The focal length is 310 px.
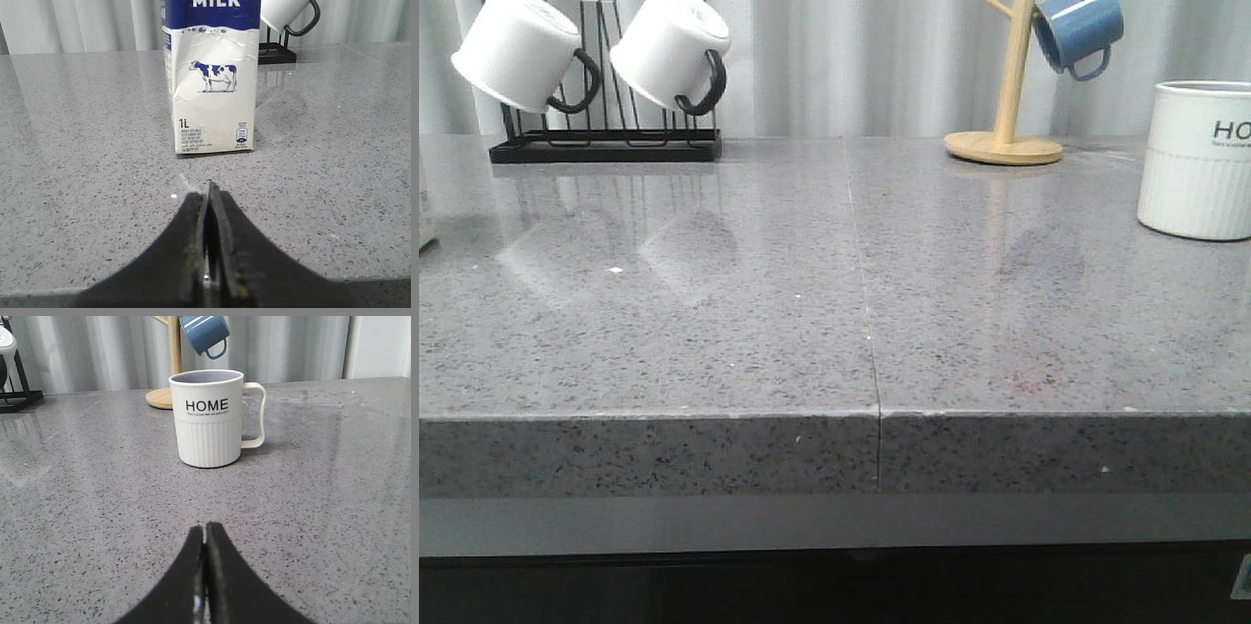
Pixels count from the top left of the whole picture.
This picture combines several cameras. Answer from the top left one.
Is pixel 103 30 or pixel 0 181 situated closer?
pixel 0 181

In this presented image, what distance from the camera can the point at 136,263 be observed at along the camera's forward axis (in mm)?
69

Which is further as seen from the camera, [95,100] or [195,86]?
[95,100]

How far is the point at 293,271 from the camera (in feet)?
0.217

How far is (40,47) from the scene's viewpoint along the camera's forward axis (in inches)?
28.37

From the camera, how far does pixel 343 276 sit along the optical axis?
0.173 metres

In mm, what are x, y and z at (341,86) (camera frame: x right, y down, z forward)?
(196, -76, 458)

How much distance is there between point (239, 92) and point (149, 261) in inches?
8.24

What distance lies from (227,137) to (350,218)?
0.386ft

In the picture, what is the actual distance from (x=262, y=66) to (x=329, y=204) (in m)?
0.390

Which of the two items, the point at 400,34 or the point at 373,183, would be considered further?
the point at 400,34

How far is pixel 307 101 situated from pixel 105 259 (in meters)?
0.317

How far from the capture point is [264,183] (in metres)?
0.251

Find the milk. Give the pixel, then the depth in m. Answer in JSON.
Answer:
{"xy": [212, 77], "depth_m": 0.257}

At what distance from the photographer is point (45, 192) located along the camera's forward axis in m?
0.249

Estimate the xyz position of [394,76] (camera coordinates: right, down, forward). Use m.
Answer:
(0.292, -0.099, 0.494)

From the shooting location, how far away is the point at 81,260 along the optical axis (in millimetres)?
188

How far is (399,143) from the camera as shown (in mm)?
303
